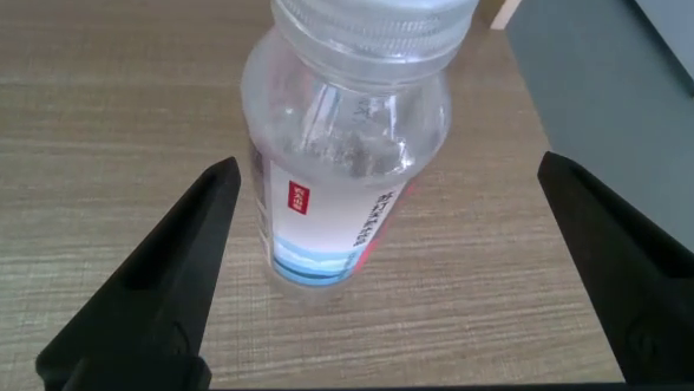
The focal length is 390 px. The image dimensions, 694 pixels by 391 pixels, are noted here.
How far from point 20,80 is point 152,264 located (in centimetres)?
25.6

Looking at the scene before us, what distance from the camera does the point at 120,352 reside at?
0.206ft

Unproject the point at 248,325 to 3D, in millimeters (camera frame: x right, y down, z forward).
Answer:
(-53, 69, 206)

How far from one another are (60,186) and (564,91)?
134.4 centimetres

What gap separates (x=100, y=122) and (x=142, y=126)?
2.5 centimetres

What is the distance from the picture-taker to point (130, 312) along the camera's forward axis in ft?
0.225

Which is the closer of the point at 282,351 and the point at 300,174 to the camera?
the point at 300,174

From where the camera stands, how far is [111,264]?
0.208 m

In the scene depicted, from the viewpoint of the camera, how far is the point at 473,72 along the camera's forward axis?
32.0 cm

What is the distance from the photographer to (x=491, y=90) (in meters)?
0.314

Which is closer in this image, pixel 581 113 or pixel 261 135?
pixel 261 135

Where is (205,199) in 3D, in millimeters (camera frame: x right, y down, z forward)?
(-35, 1, 96)

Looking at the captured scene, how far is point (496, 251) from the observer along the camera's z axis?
0.249m

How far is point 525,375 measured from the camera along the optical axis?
217mm

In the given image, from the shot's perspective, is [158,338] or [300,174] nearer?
[158,338]

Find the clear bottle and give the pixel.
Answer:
(348, 154)

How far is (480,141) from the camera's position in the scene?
28.8 centimetres
